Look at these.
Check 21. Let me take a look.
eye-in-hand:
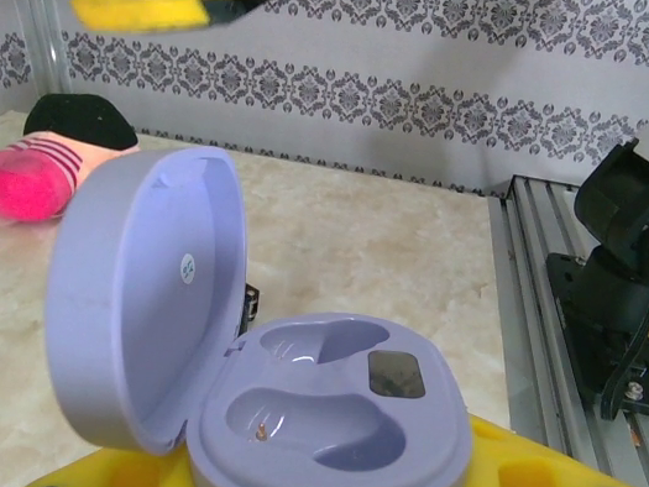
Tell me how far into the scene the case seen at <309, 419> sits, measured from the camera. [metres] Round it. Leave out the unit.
0.07
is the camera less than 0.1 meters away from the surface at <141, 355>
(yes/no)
yes
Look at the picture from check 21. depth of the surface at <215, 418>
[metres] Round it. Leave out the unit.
0.06
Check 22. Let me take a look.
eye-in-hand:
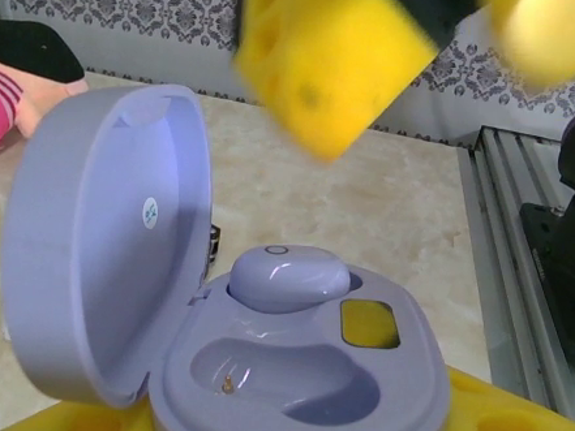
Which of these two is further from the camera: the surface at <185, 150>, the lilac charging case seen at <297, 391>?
surface at <185, 150>
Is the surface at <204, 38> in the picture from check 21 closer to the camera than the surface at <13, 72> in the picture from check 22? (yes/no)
no
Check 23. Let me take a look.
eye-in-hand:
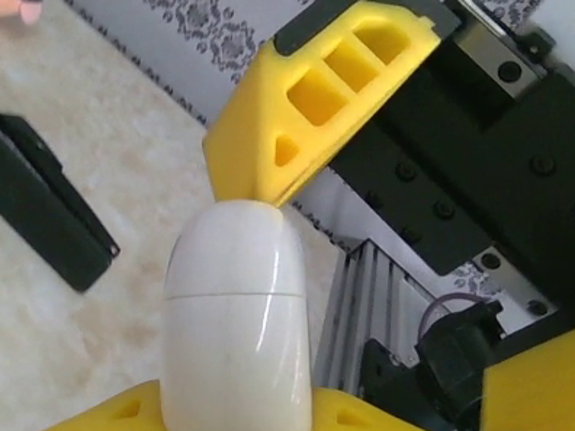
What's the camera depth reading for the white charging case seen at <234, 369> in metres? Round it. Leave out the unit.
0.07
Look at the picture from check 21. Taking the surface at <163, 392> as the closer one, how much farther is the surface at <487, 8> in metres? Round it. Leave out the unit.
0.53
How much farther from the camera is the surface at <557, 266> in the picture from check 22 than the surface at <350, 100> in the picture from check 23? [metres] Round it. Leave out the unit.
0.29
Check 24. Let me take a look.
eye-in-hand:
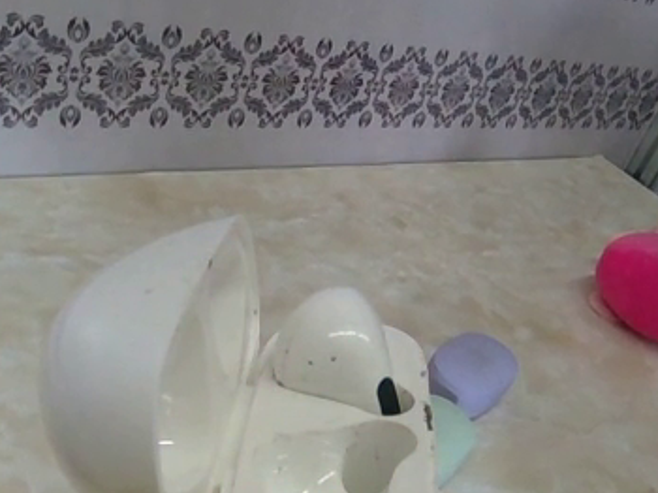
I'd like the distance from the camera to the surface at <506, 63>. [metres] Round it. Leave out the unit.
0.66
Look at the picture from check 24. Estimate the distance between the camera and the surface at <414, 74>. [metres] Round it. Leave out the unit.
0.61
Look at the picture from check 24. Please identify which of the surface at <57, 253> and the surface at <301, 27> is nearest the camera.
surface at <57, 253>
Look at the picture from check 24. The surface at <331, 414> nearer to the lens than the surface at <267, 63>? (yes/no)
yes
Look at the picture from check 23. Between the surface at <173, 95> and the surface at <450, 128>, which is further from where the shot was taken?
surface at <173, 95>
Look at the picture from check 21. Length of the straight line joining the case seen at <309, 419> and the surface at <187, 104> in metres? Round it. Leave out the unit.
0.76
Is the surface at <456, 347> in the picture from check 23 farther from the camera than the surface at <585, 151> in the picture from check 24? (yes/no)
no
